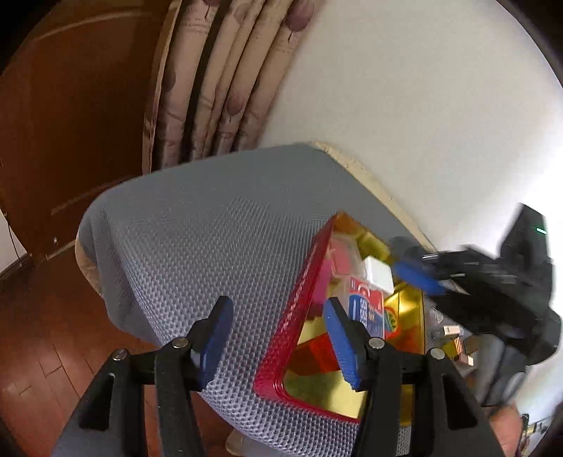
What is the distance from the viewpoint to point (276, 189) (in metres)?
0.37

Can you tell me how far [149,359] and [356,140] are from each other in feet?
2.23

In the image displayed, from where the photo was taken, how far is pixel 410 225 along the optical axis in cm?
51.6

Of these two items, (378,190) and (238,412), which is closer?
(238,412)

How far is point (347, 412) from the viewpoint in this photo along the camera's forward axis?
18.1 centimetres

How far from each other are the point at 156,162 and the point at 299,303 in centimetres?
65.5

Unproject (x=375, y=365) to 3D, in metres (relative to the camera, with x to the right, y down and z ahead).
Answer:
(0.035, 0.045, 0.064)

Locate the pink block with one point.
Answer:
(322, 278)

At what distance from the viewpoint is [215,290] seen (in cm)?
22.1

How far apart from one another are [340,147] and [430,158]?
279 millimetres

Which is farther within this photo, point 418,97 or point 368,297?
point 418,97

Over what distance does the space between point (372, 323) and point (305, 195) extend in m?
0.25

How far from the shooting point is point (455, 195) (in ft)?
1.48

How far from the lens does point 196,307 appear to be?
0.20 m

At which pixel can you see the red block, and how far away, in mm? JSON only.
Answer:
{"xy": [313, 352], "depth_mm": 171}

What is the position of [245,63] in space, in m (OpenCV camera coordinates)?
(-0.100, -0.536, 0.499)

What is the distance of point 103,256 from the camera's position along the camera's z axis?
0.26 metres

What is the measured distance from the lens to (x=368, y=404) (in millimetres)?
48
